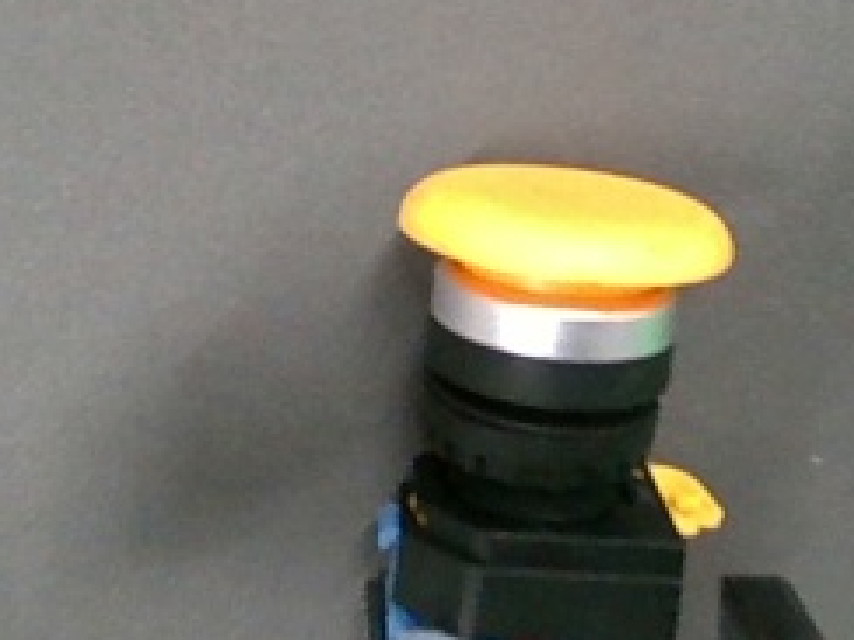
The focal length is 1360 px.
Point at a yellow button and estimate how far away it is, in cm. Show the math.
Pixel: (565, 232)
Edge pixels: (399, 215), (733, 252)
Apparent span = sqrt((733 - 399)^2 + (252 - 215)^2) = 336 px
Actual span: about 4.0 cm
Depth = focal length * actual span / apparent span = 1360 * 4.0 / 336 = 16.2 cm
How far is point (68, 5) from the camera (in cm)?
17.3
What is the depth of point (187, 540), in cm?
18.2
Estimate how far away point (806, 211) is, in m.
0.181
